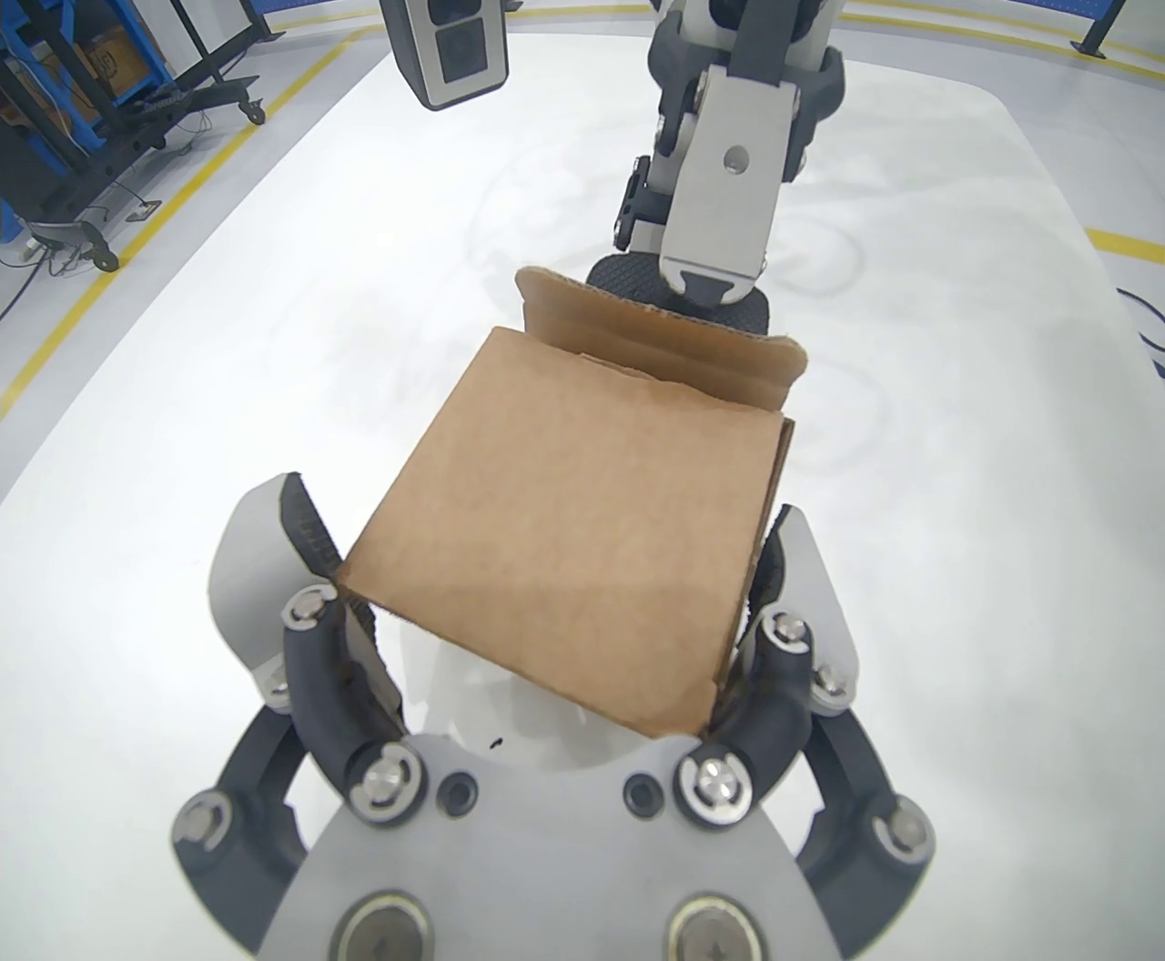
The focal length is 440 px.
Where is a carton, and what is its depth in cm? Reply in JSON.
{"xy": [584, 530], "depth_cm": 9.4}
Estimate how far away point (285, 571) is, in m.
0.086
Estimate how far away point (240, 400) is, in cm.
22.1
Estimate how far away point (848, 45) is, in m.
1.711
